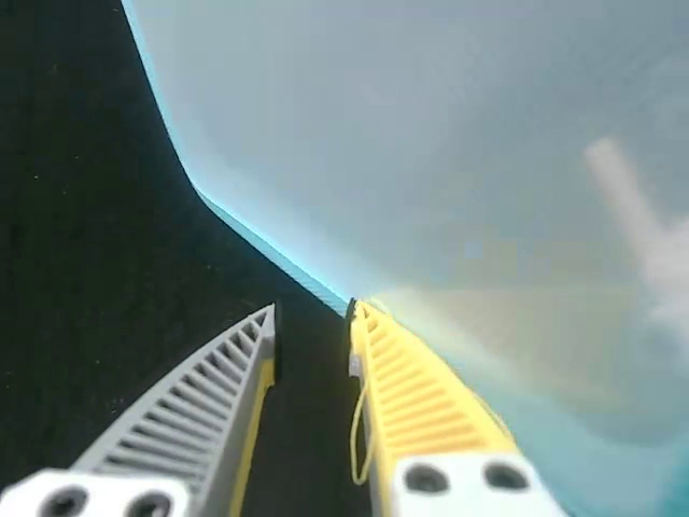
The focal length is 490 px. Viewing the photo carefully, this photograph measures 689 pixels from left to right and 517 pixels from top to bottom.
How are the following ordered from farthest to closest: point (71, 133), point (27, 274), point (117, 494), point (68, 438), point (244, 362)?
point (71, 133) > point (27, 274) > point (68, 438) > point (244, 362) > point (117, 494)

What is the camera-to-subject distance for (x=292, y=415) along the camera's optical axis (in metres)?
0.173

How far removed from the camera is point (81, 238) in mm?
220

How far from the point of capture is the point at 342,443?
0.167 metres

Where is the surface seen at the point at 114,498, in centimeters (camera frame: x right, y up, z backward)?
(-3.1, -3.5, -6.9)

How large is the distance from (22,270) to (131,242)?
48 mm

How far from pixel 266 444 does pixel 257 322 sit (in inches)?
2.52

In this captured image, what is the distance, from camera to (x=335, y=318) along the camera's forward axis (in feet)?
0.616

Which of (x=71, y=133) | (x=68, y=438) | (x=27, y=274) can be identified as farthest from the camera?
(x=71, y=133)

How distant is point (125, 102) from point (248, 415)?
0.218 meters

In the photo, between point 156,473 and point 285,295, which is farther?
point 285,295

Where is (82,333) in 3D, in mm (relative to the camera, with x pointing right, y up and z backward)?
(-99, -32, -195)

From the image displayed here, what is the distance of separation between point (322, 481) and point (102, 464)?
0.098 metres

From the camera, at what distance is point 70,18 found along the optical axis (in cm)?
30.7

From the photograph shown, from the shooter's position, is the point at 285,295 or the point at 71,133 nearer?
the point at 285,295

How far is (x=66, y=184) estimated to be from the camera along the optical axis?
0.236 metres

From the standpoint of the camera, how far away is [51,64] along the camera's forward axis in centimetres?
28.5

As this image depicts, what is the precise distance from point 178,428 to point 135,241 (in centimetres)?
14.5

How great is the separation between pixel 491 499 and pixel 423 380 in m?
0.030

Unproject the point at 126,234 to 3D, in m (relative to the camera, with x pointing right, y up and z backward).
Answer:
(-0.092, 0.008, -0.219)

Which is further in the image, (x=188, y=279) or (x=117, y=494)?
(x=188, y=279)

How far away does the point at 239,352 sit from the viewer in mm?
111

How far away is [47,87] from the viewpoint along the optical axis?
0.902 feet
